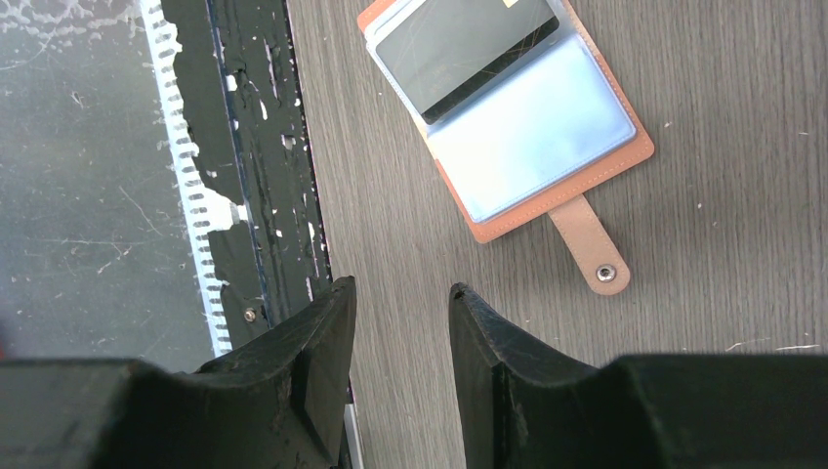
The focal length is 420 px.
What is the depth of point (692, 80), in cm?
20.7
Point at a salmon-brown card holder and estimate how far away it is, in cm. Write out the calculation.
Pixel: (527, 121)
Edge pixels: (443, 177), (615, 79)
Span in pixels = sqrt((615 - 443)**2 + (177 - 79)**2) = 198 px
Real span ~ 10.2 cm
Distance = focal length * real span / span in pixels = 420 * 10.2 / 198 = 21.6 cm
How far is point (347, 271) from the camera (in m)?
0.300
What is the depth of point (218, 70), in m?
0.305
